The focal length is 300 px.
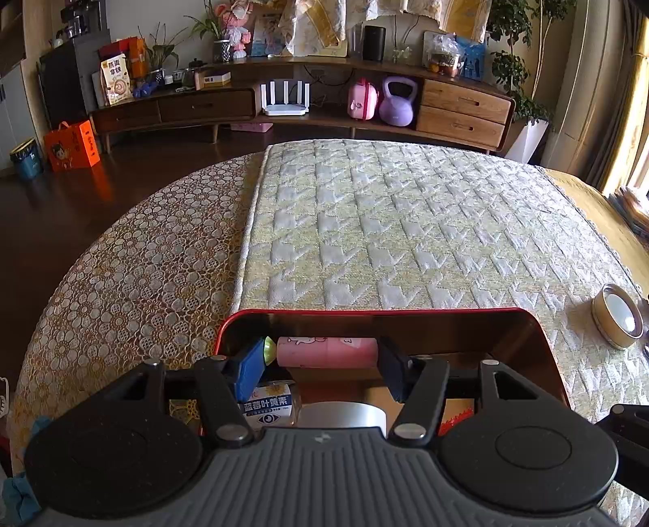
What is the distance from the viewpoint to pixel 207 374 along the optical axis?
0.083 metres

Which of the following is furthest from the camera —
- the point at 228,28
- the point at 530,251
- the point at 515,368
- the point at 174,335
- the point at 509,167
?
the point at 228,28

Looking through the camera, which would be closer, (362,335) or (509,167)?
(362,335)

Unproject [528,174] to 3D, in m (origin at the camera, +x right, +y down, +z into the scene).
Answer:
(0.371, -0.171, 0.432)

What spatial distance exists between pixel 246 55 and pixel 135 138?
3.144ft

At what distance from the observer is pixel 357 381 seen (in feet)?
0.598

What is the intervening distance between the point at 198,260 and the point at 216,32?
1.615 m

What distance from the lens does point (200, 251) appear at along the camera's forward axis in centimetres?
27.1

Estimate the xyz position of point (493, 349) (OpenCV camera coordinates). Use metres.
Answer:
(0.117, 0.054, 0.177)

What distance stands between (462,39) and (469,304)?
5.783 feet

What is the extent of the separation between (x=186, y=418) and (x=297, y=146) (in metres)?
0.359

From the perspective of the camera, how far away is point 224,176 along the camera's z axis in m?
0.369

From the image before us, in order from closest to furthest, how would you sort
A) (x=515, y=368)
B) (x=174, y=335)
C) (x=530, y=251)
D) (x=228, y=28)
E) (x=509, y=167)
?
1. (x=515, y=368)
2. (x=174, y=335)
3. (x=530, y=251)
4. (x=509, y=167)
5. (x=228, y=28)

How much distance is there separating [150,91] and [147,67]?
28.0 centimetres

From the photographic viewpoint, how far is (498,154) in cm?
143.7

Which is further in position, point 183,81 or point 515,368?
point 183,81

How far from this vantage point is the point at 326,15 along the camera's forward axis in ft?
3.767

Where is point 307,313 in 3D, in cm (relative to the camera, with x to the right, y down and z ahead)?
(-0.7, 2.1, 14.6)

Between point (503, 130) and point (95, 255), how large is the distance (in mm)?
1749

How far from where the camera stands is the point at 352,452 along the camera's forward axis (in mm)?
53

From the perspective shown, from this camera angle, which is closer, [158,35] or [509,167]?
[509,167]

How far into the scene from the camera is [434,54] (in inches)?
46.88

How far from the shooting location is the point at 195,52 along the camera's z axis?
1.368m
